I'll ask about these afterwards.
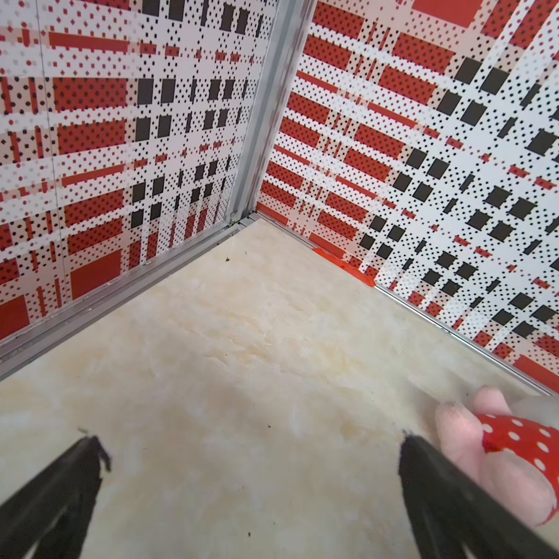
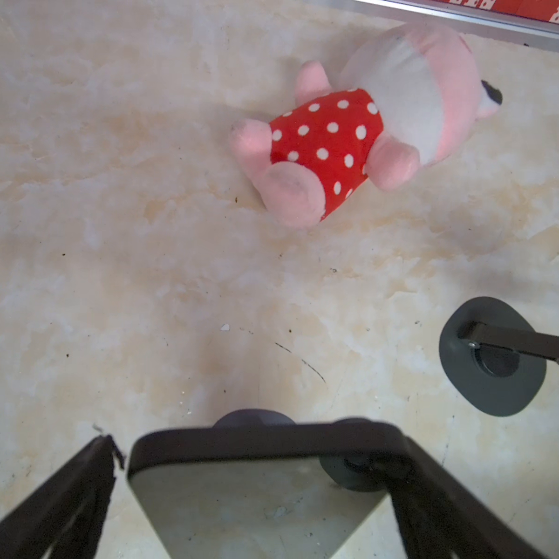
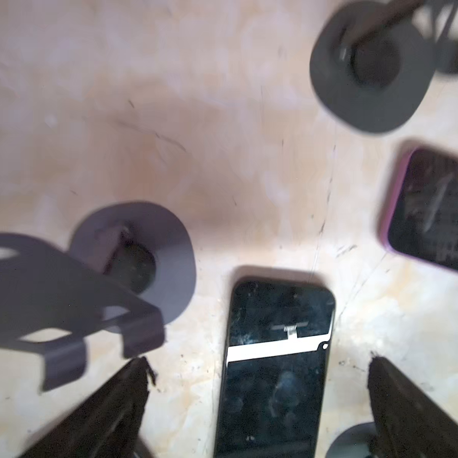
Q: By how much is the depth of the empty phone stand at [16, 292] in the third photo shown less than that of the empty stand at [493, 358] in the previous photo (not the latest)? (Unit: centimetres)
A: 16.6
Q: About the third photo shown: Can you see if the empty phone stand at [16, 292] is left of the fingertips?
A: yes
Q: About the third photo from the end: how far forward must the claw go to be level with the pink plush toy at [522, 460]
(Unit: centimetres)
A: 8.8
